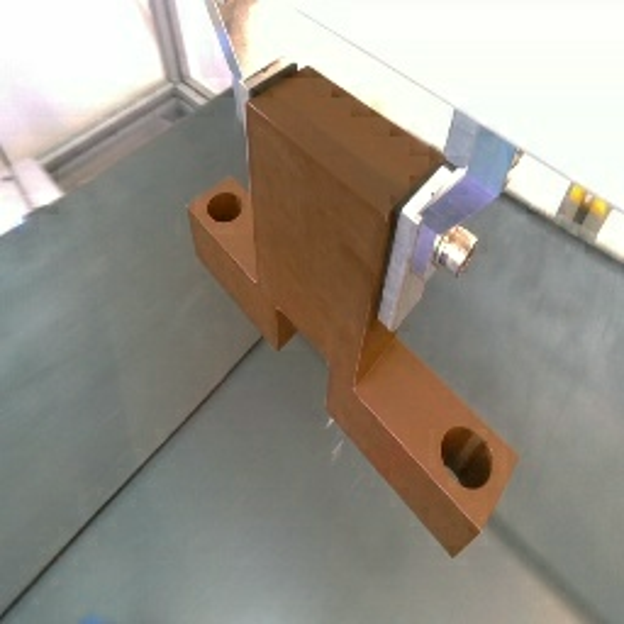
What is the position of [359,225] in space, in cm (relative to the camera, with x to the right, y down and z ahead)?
(1.7, -2.1, 12.0)

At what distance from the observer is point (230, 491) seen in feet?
1.273

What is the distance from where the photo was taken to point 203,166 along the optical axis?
42.8 cm

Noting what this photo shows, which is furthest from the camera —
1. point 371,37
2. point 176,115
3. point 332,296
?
point 176,115

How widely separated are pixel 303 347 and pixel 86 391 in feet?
0.770

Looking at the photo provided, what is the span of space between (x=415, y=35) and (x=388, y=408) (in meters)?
0.119

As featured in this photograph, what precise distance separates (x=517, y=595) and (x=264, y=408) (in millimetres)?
276

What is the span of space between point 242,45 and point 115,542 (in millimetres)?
369

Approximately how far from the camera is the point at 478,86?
6.7cm

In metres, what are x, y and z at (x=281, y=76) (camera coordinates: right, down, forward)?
(-0.009, -0.068, 0.146)

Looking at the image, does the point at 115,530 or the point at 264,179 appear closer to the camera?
the point at 264,179

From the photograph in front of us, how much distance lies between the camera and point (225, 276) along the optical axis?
0.224 m

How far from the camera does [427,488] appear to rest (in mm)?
157

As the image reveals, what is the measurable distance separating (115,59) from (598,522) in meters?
0.892

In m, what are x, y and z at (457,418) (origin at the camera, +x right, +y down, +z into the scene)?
(0.067, 0.034, 0.166)

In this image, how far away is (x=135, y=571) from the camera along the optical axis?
35.4 cm

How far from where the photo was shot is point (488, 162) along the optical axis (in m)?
0.091

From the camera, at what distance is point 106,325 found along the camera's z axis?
37.7 cm

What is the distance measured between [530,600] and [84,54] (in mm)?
882

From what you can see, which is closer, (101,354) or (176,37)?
(101,354)

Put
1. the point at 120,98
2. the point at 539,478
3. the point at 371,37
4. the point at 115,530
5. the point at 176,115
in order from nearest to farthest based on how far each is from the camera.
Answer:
the point at 371,37 → the point at 539,478 → the point at 115,530 → the point at 120,98 → the point at 176,115

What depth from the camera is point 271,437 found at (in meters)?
0.414

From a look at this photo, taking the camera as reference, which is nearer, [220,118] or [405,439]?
[405,439]
